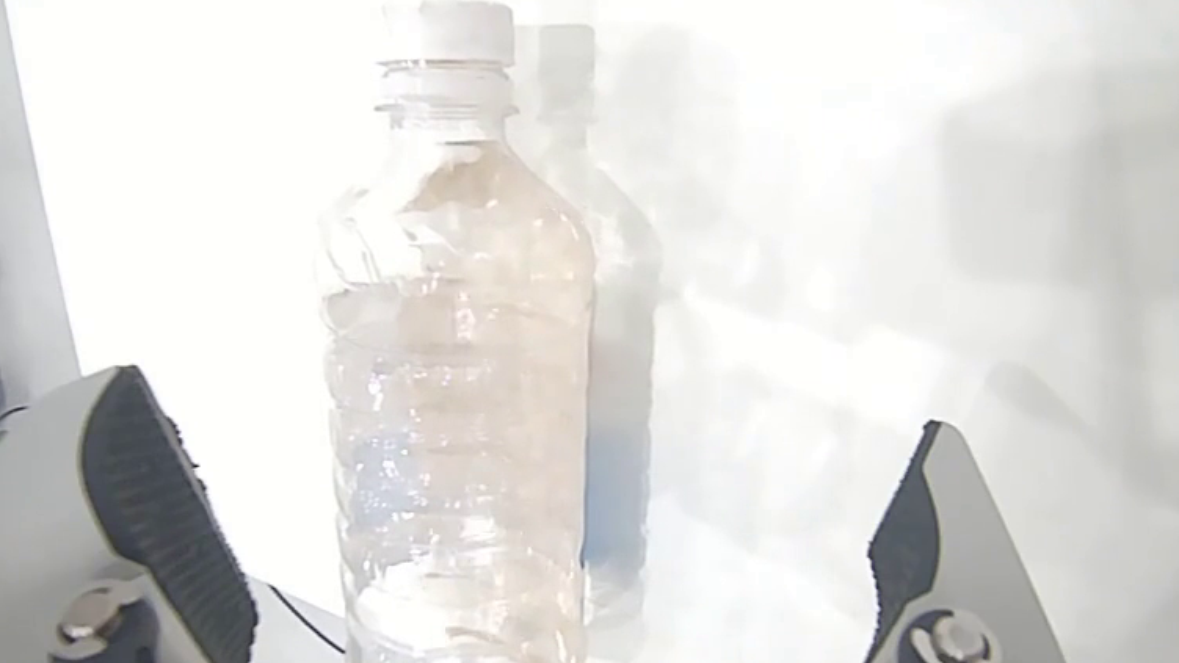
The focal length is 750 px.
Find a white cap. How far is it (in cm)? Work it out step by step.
Pixel: (435, 30)
Endpoints: (387, 31), (514, 34)
Size in pixels = sqrt((514 - 387)**2 + (34 - 31)**2) = 127 px
True size ~ 2.6 cm
Distance = focal length * true size / size in pixels = 750 * 2.6 / 127 = 15.4 cm
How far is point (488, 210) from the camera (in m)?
0.162
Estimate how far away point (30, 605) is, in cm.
8.5
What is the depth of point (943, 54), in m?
0.141
